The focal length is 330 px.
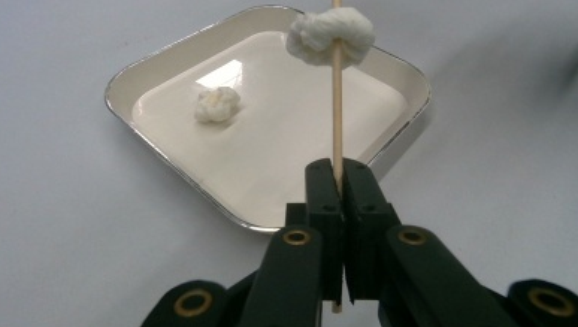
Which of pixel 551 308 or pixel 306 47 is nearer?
pixel 551 308

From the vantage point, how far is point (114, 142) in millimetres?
187

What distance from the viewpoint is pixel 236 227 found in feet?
0.507

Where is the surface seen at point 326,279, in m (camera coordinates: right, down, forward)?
(0.009, 0.027, 0.075)

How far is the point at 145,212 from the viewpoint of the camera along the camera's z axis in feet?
0.521

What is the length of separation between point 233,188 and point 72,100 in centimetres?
12.7

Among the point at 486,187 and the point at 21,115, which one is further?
the point at 21,115

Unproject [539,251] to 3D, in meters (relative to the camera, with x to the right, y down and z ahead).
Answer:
(0.119, 0.042, 0.148)

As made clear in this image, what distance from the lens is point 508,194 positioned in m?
0.167

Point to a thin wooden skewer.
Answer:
[336,123]

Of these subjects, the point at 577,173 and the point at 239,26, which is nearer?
the point at 577,173

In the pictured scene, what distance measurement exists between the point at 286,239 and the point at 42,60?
0.827ft

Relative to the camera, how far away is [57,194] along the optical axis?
6.48 inches

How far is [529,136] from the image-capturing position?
0.636 feet

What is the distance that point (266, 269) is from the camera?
0.198 ft

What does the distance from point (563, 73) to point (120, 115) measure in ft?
0.993

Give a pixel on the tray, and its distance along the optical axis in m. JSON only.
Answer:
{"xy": [121, 100], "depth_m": 0.192}

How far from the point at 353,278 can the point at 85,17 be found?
30.1cm

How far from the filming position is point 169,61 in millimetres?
213
